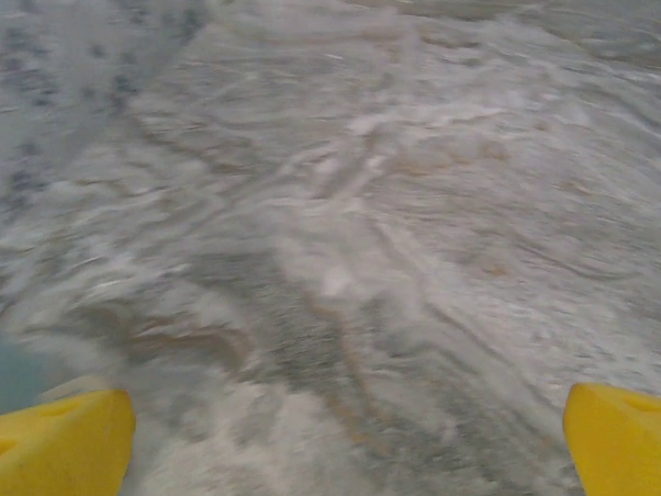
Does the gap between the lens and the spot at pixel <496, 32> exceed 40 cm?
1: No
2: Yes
1
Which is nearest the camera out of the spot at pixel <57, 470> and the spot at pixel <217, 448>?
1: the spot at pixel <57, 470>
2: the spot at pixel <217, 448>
1
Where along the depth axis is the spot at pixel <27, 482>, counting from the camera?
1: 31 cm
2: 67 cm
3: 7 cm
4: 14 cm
3
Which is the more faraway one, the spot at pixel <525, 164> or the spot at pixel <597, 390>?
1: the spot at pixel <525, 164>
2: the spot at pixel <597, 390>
1
